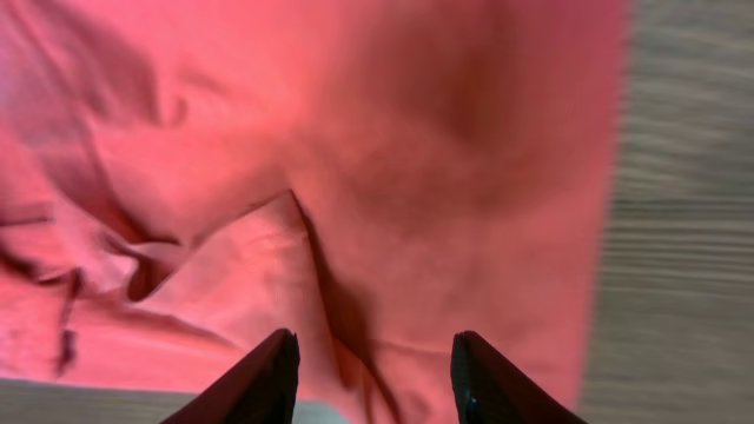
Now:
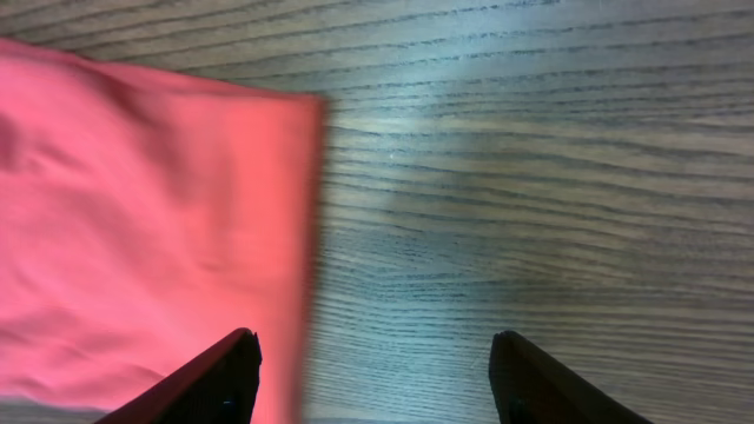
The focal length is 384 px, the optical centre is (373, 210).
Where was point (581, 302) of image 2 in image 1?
[640, 215]
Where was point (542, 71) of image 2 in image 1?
out of view
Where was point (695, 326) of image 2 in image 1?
out of view
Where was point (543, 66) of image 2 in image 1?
out of view
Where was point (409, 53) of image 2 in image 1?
out of view
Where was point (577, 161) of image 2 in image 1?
[666, 45]
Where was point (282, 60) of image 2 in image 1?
out of view
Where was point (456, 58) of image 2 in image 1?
out of view
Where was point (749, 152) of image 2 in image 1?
out of view
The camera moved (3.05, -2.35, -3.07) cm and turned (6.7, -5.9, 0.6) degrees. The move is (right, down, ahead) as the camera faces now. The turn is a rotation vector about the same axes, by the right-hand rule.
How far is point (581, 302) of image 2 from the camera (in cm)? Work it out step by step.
Same point in image 1: (640, 215)
Lens distortion: small
Without the rotation = (640, 215) rotated by (-6.7, 5.9, -0.6) degrees = (706, 259)
Shift in x = 706 - 581 = 125 px
Pixels from centre = 706 - 373 = 333 px
Depth = (focal length · move right - pixels from centre · move ahead) / shift = (384 · 3.05 - 333 · (-3.07)) / 125 = (1171.2 - (-1022.31)) / 125 = 2193.51 / 125 = 17.5 cm
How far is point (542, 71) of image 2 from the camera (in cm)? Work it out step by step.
Same point in image 1: out of view, so can't triangulate
Depth by eye ≈ 15.2 cm
